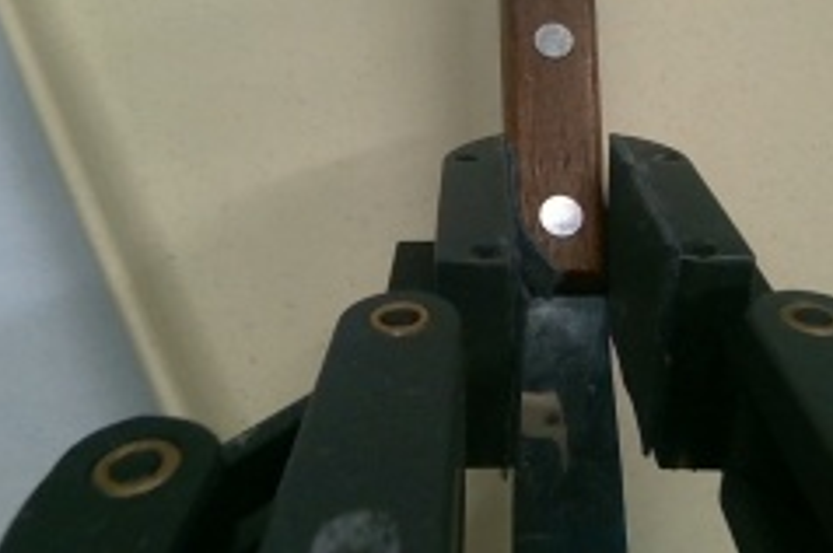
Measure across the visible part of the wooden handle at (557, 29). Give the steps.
Physical span ≈ 1.2 cm
Edge pixels: (500, 33), (591, 28)
Span in pixels = √((591 - 500)² + (33 - 28)²) = 91 px
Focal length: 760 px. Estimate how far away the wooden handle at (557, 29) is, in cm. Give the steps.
Depth = focal length · physical span / span in pixels = 760 · 1.2 / 91 = 10.0 cm
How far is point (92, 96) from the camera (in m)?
0.123
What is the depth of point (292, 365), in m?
0.115
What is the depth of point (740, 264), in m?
0.076
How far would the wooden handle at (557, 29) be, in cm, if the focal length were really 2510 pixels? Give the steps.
Depth = focal length · physical span / span in pixels = 2510 · 1.2 / 91 = 33.1 cm
